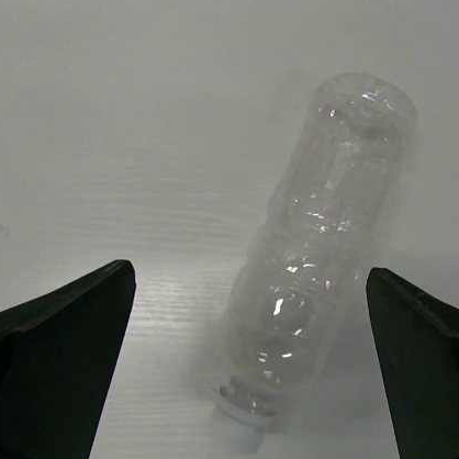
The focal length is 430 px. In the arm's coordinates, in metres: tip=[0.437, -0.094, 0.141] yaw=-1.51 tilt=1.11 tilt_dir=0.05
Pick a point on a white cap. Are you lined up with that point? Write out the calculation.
White cap: pixel (239, 437)
Where the gripper would land if lowered straight down: (251, 299)
Gap right in the image ≈ -0.005 m
Gap up in the image ≈ -0.081 m
Image right, in the arm's axes = (cos(yaw), sin(yaw)) = (cos(-1.51), sin(-1.51)) = (0.061, -0.998)
Image up, in the arm's axes = (-sin(yaw), cos(yaw)) = (0.998, 0.061)
Move = gap right × image right + gap up × image up = -0.005 × (0.061, -0.998) + (-0.081) × (0.998, 0.061) = (-0.081, 0.000) m
New position = tip + move = (0.437, -0.094) + (-0.081, 0.000) = (0.356, -0.094) m
Distance to move = √((-0.081)² + 0.000²) = 0.081 m
Lined up (within 0.02 m)? 0.081 ≥ 0.02, so no
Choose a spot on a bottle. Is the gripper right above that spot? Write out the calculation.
Bottle: pixel (293, 287)
Where the gripper would land if lowered straight down: (251, 299)
Gap right in the image ≈ 0.027 m
Gap up in the image ≈ 0.008 m
Image right, in the arm's axes = (cos(yaw), sin(yaw)) = (cos(-1.51), sin(-1.51)) = (0.061, -0.998)
Image up, in the arm's axes = (-sin(yaw), cos(yaw)) = (0.998, 0.061)
Move = gap right × image right + gap up × image up = 0.027 × (0.061, -0.998) + 0.008 × (0.998, 0.061) = (0.010, -0.026) m
New position = tip + move = (0.437, -0.094) + (0.010, -0.026) = (0.447, -0.120) m
Distance to move = √(0.010² + (-0.026)²) = 0.028 m
Lined up (within 0.02 m)? 0.028 ≥ 0.02, so no
